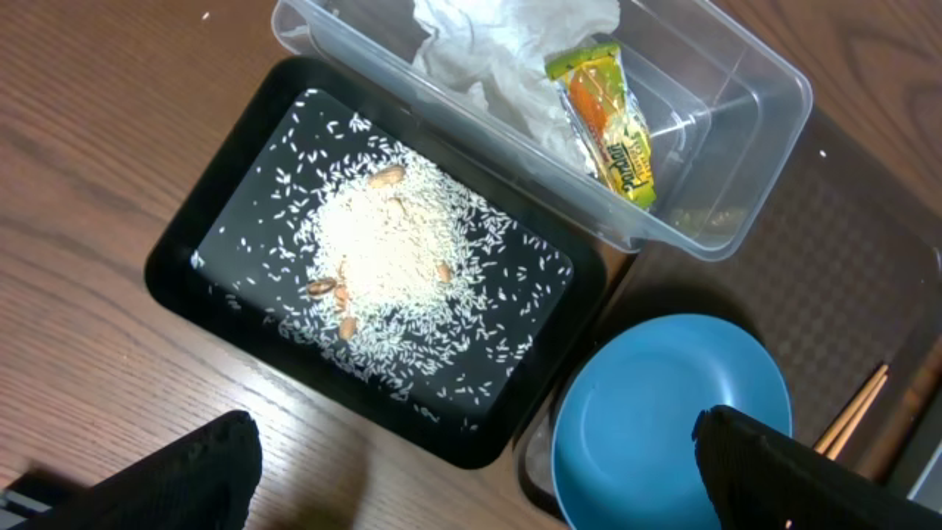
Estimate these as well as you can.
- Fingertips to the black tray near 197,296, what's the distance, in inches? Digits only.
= 12.3
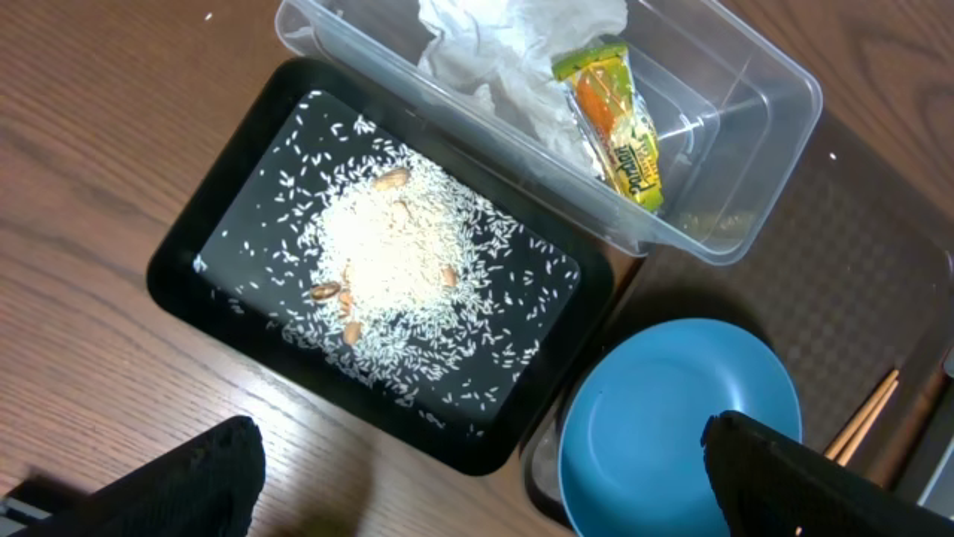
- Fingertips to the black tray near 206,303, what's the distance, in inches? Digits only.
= 12.2
